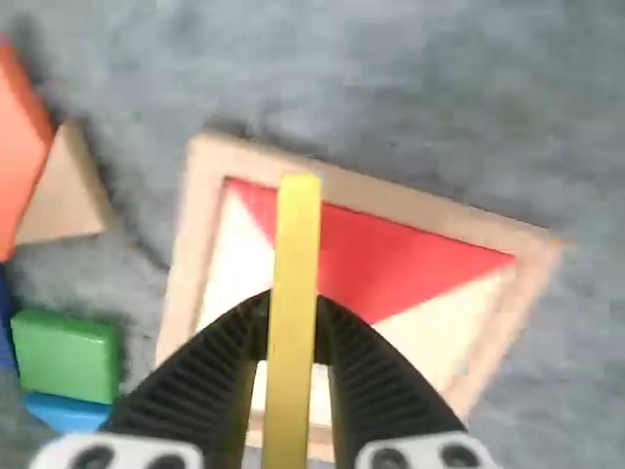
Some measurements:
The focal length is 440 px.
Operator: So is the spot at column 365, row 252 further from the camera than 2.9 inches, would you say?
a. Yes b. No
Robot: a
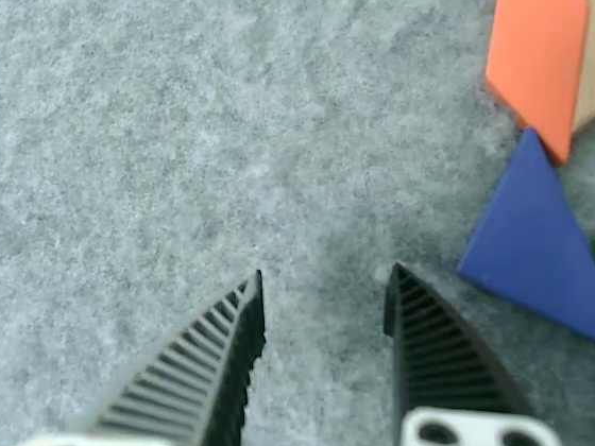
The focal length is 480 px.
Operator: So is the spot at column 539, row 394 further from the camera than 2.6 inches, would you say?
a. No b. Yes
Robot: b
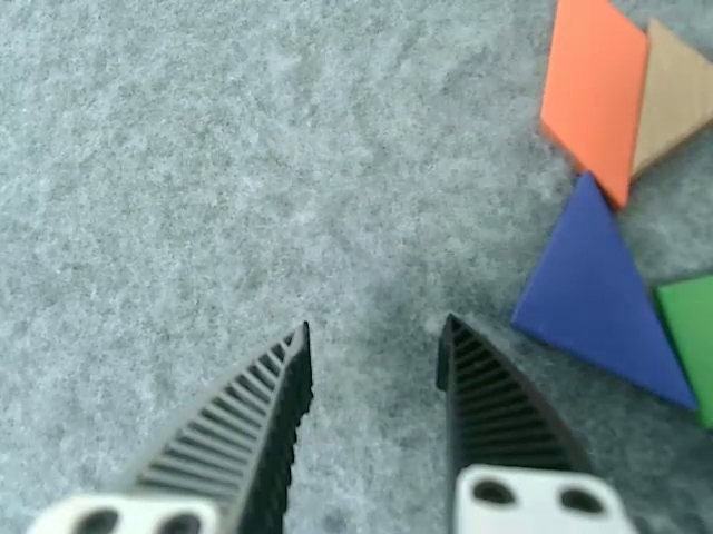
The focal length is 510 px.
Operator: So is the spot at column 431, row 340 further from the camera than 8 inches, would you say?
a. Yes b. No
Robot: b
